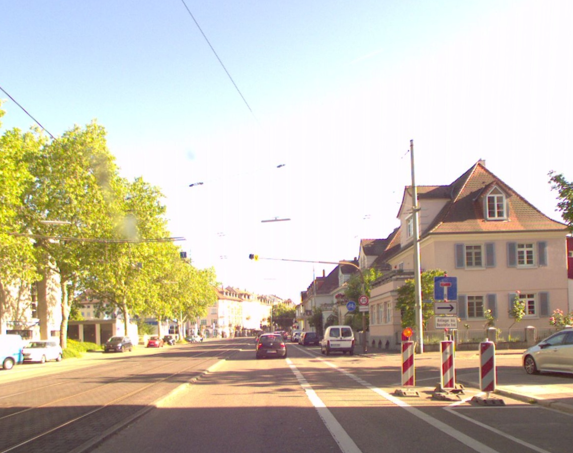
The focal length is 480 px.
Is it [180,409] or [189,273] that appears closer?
[180,409]

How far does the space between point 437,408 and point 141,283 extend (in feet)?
162

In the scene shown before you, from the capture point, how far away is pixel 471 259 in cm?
3035

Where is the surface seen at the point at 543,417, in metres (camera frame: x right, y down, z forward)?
(4.35, 3.20, 7.94)

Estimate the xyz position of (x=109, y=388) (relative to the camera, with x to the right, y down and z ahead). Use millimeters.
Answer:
(-4802, 4229, 12146)

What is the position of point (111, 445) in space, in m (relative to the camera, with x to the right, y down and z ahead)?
(-2.40, 2.91, 6.00)

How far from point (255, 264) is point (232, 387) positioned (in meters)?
15.4

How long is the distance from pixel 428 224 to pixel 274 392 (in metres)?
24.2

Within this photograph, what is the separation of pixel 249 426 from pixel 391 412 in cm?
285

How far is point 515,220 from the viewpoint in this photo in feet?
102

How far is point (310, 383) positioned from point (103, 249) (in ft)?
78.4

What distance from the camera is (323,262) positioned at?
2892 cm

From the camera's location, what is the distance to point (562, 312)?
93.1 feet

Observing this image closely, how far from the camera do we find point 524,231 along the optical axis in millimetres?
30358

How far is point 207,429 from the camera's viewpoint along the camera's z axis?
7039mm

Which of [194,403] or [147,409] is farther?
[194,403]

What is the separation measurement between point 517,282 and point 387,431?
1032 inches

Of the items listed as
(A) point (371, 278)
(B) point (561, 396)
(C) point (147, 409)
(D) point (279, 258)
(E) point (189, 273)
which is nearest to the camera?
(C) point (147, 409)

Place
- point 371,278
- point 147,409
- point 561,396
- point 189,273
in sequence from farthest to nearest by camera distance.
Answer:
point 189,273, point 371,278, point 561,396, point 147,409

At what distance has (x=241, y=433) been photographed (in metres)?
6.72

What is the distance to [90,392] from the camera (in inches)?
442

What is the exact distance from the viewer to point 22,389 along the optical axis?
39.6ft

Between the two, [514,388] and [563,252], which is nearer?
[514,388]
